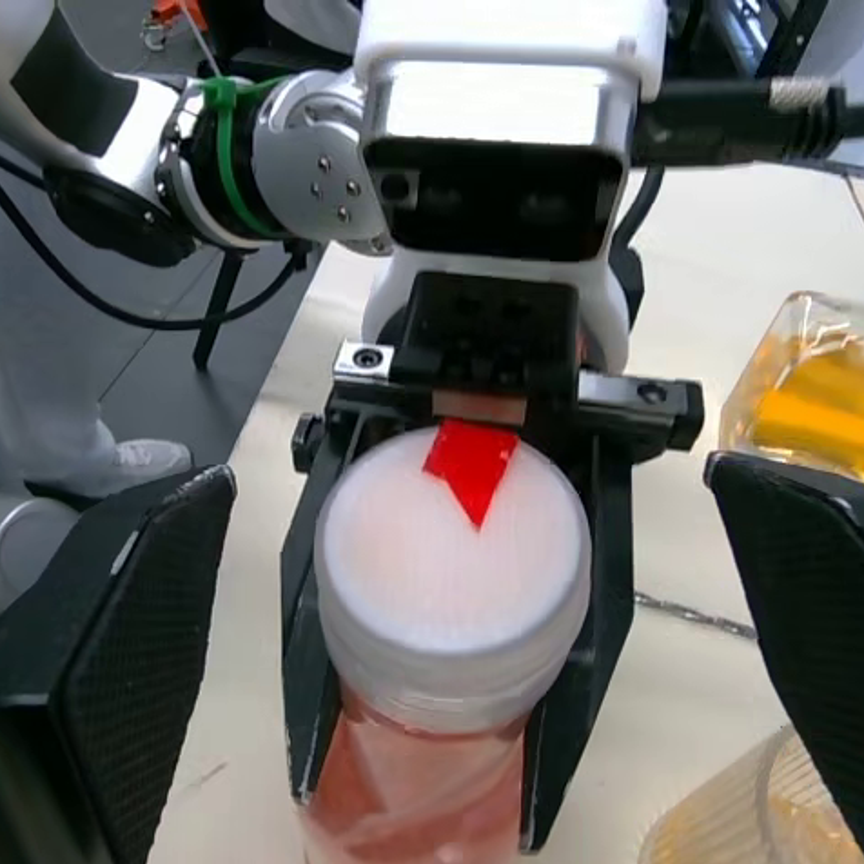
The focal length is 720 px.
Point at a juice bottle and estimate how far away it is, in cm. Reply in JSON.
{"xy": [451, 618], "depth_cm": 9.3}
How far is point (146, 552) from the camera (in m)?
0.071
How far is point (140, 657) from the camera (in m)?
0.069
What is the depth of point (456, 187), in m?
0.108
